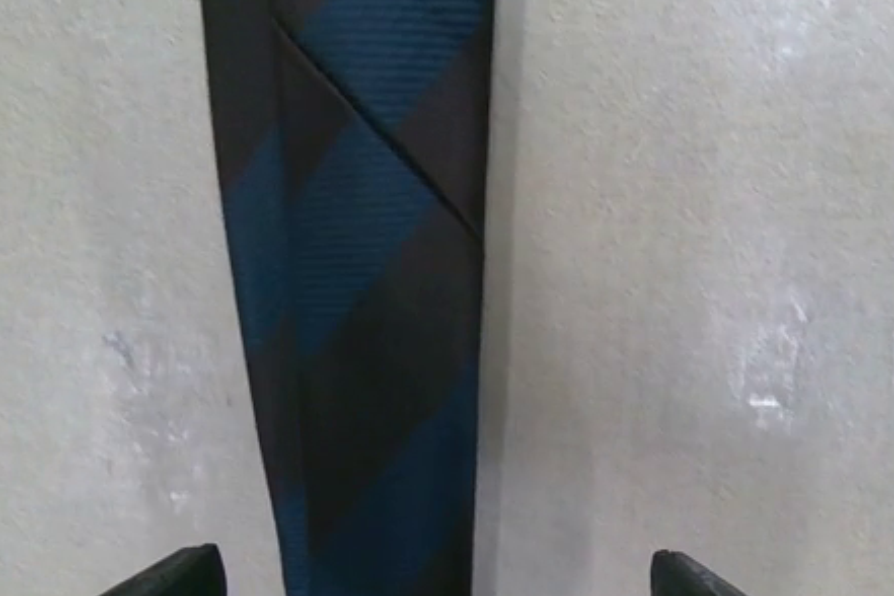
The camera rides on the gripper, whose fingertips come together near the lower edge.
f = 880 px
The lateral move that lines the hand up with the striped necktie near 343,13 is 1.4 centimeters to the left.
The forward offset of the striped necktie near 343,13 from the gripper's fingertips along the tool axis is 6.1 centimeters.
